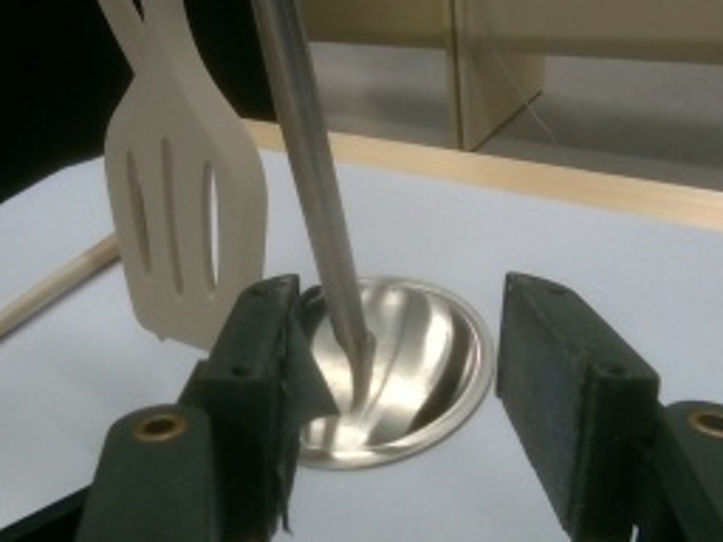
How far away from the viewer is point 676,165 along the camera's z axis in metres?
1.726

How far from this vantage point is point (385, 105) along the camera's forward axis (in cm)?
225.2

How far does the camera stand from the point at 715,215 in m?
0.430

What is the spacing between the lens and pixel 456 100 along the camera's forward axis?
1.804 meters

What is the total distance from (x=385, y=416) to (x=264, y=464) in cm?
23.1

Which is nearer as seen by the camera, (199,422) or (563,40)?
(199,422)

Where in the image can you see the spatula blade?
[179,227]

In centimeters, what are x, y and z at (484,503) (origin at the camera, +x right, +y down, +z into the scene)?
(5.2, 9.9, 25.9)

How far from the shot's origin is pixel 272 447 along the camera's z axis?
0.251ft

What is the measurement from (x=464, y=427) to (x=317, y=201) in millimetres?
127

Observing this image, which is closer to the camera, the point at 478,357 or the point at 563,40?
the point at 478,357

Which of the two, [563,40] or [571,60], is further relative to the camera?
[571,60]

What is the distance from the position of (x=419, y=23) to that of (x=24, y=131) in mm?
1108

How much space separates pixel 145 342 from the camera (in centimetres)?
38.2

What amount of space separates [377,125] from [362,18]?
0.400 m

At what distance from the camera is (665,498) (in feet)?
0.220

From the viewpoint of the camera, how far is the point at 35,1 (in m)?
1.002

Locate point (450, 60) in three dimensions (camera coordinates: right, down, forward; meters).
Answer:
(0.249, -0.590, 1.739)
